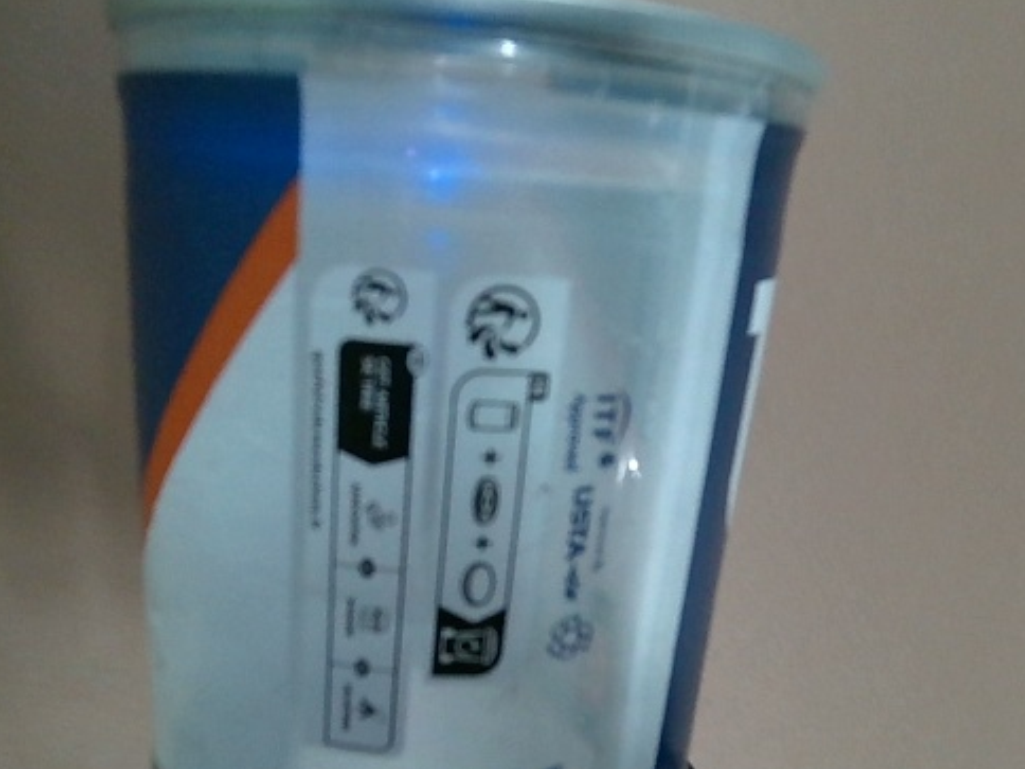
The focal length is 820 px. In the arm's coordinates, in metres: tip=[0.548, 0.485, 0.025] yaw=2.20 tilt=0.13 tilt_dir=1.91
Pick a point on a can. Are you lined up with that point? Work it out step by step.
Can: at (456, 221)
Going straight down, the gripper lands at: (425, 669)
Gap right in the image ≈ -0.002 m
Gap up in the image ≈ 0.091 m
Image right, in the arm's axes = (cos(yaw), sin(yaw)) = (cos(2.20), sin(2.20)) = (-0.589, 0.808)
Image up, in the arm's axes = (-sin(yaw), cos(yaw)) = (-0.808, -0.589)
Move = gap right · image right + gap up · image up = -0.002 · (-0.589, 0.808) + 0.091 · (-0.808, -0.589) = (-0.072, -0.055) m
New position = tip + move = (0.548, 0.485) + (-0.072, -0.055) = (0.476, 0.430) m
Length of the move = √((-0.072)² + (-0.055)²) = 0.091 m
Lined up (within 0.02 m)? 0.091 ≥ 0.02, so no
